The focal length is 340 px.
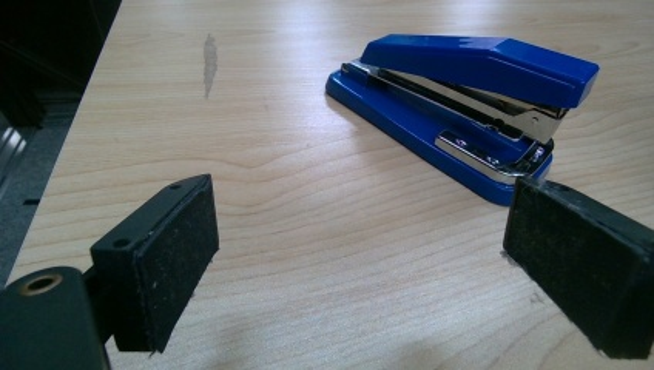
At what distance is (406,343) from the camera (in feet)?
0.379

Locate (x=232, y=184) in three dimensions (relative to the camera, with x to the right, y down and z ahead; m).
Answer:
(-0.045, 0.000, 0.159)

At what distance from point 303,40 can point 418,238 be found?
195 mm

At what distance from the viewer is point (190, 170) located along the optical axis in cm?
16.3

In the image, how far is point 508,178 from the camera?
156 millimetres

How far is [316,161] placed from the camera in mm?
174

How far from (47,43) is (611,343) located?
1.294m

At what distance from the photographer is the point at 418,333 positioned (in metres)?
0.118

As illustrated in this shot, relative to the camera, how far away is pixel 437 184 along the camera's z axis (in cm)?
16.9

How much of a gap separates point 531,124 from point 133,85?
22.7 centimetres

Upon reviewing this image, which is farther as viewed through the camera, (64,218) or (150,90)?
(150,90)

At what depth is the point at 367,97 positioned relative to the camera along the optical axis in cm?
19.9

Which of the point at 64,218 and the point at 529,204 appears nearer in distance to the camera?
the point at 529,204

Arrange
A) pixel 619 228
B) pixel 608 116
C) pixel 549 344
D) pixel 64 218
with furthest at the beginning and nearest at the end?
pixel 608 116 > pixel 64 218 > pixel 549 344 > pixel 619 228

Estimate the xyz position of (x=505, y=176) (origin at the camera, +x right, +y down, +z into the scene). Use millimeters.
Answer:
(83, -4, 156)

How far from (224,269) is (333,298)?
44 millimetres

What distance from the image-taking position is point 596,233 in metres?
0.064
